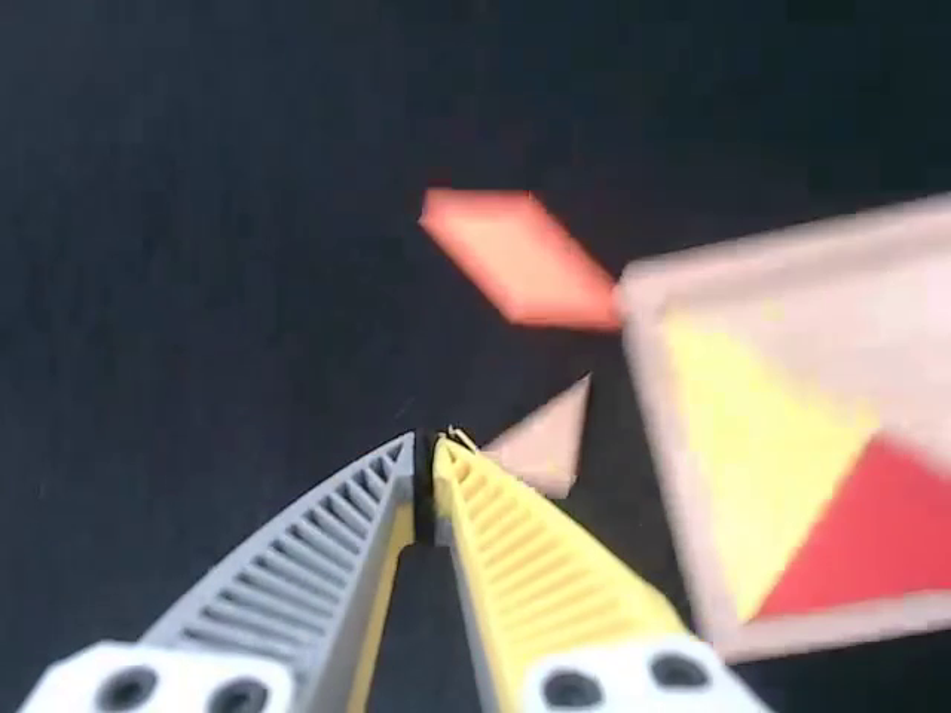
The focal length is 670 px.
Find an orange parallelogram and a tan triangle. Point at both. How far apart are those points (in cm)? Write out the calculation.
Orange parallelogram: at (517, 256), depth ~ 21.3 cm
Tan triangle: at (543, 438), depth ~ 20.4 cm
Gap in the image plane ~ 5.7 cm
Depth gap = 21.3 - 20.4 = 0.9 cm
Total distance = sqrt(gap in the image plane**2 + depth gap**2) = sqrt(5.7**2 + 0.9**2) = 5.8 cm
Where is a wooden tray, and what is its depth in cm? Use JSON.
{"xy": [642, 320], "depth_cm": 20.6}
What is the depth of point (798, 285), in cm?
20.6
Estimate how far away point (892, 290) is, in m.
0.203
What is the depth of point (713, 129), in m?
0.214
